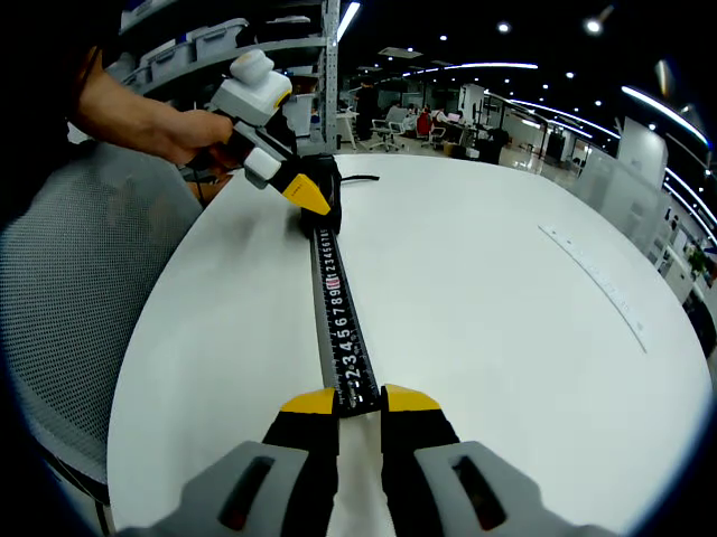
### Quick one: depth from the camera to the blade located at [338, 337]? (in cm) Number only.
14.5

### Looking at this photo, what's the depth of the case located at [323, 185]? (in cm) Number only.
23.6

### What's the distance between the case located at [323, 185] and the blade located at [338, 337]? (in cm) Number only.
16.5

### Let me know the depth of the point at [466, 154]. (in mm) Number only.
3967

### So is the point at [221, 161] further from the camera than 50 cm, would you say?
no

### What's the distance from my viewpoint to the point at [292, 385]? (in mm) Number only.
137

